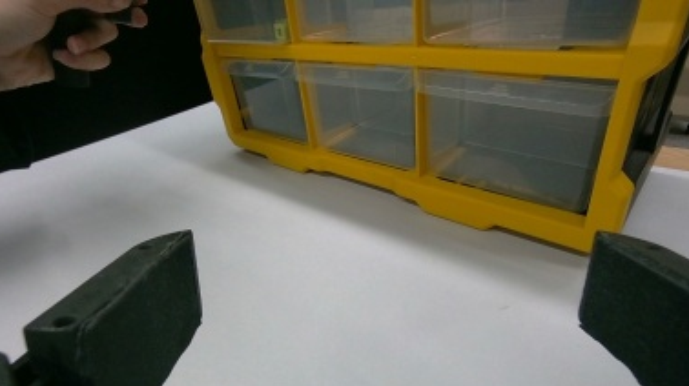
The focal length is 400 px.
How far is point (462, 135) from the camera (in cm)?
27.3
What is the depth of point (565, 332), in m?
0.198
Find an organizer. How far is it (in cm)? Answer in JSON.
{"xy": [483, 104], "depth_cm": 25.0}
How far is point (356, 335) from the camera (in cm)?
21.4
